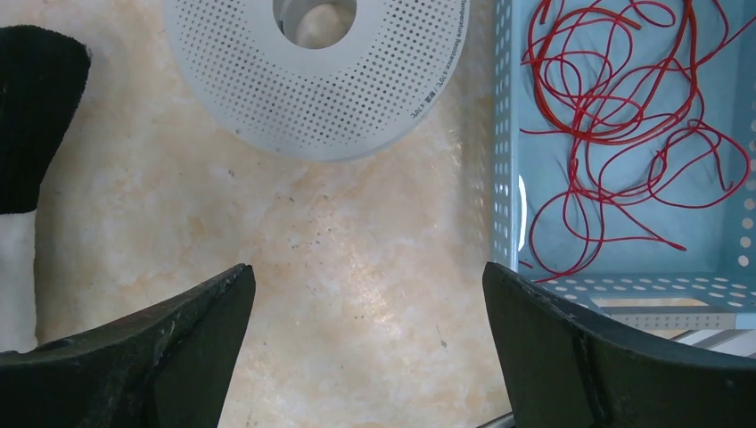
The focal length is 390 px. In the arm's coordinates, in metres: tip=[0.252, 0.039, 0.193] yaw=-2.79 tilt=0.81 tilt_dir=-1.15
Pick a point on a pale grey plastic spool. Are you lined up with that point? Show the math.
Pale grey plastic spool: pixel (318, 104)
Spot straight below the gripper: (385, 227)
Offset right in the picture: about -0.042 m
Offset up in the picture: about 0.088 m
Picture right, in the arm's axes = (cos(yaw), sin(yaw)) = (cos(-2.79), sin(-2.79)) = (-0.939, -0.344)
Picture up, in the arm's axes = (-sin(yaw), cos(yaw)) = (0.344, -0.939)
Move = offset right * picture right + offset up * picture up = -0.042 * (-0.939, -0.344) + 0.088 * (0.344, -0.939) = (0.070, -0.068) m
New position = tip + move = (0.252, 0.039) + (0.070, -0.068) = (0.322, -0.029) m
Distance to move = sqrt(0.070^2 + (-0.068)^2) = 0.098 m
Lined up (within 0.02 m)? 0.098 >= 0.02, so no
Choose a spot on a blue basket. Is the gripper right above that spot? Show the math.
Blue basket: pixel (638, 269)
Spot straight below the gripper: (385, 227)
Offset right in the picture: about 0.216 m
Offset up in the picture: about -0.032 m
Picture right, in the arm's axes = (cos(yaw), sin(yaw)) = (cos(-2.79), sin(-2.79)) = (-0.939, -0.344)
Picture up, in the arm's axes = (-sin(yaw), cos(yaw)) = (0.344, -0.939)
Move = offset right * picture right + offset up * picture up = 0.216 * (-0.939, -0.344) + (-0.032) * (0.344, -0.939) = (-0.214, -0.044) m
New position = tip + move = (0.252, 0.039) + (-0.214, -0.044) = (0.038, -0.005) m
Distance to move = sqrt((-0.214)^2 + (-0.044)^2) = 0.218 m
Lined up (within 0.02 m)? 0.218 >= 0.02, so no
